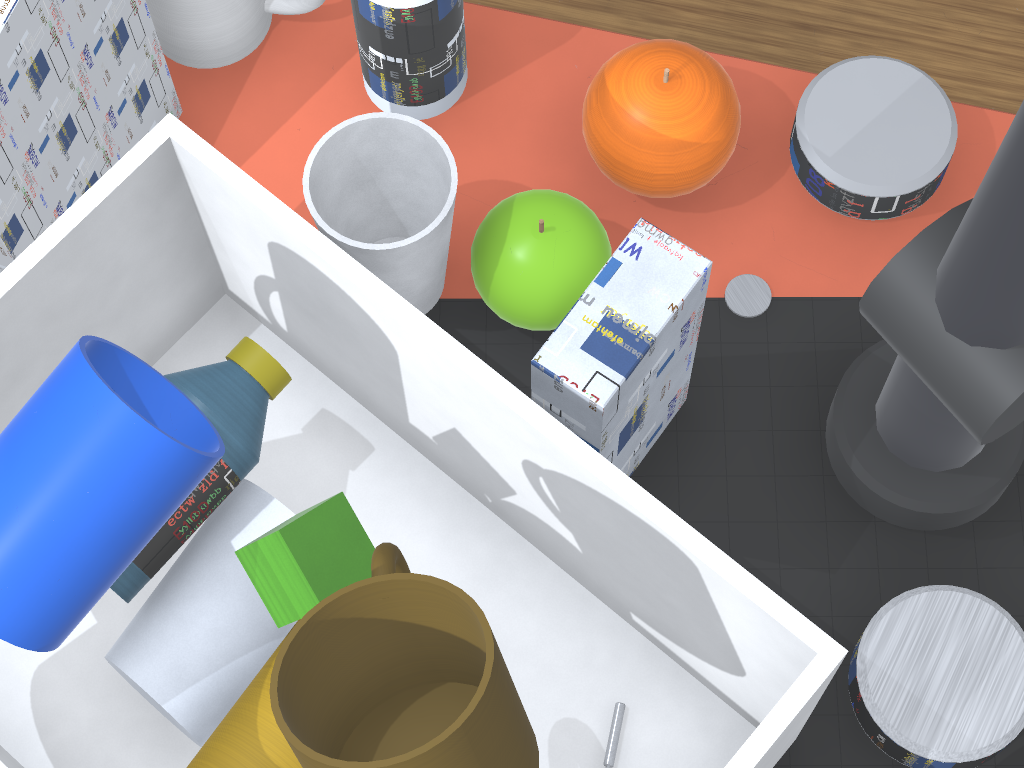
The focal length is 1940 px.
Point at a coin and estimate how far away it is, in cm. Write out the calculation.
Position in the image: (748, 295)
Opposite edges: (727, 285), (768, 306)
Size in pixels = √((768 − 727)² + (306 − 285)²) = 46 px
Actual size ≈ 2.4 cm
Distance = focal length × actual size / size in pixels = 1940 × 2.4 / 46 = 101.2 cm
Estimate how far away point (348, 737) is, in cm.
80.8
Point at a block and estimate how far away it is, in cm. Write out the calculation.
Position in the image: (308, 558)
Opposite edges: (256, 590), (363, 528)
Size in pixels = √((363 − 256)² + (590 − 528)²) = 124 px
Actual size ≈ 5.4 cm
Distance = focal length × actual size / size in pixels = 1940 × 5.4 / 124 = 84.5 cm
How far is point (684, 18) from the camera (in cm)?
138.5
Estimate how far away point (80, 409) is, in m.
0.775
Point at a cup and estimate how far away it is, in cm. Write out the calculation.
Position in the image: (386, 200)
Opposite edges: (322, 137), (449, 238)
Size in pixels = √((449 − 322)² + (238 − 137)²) = 162 px
Actual size ≈ 7.8 cm
Distance = focal length × actual size / size in pixels = 1940 × 7.8 / 162 = 93.4 cm
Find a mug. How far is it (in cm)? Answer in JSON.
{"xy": [90, 485], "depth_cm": 77.6}
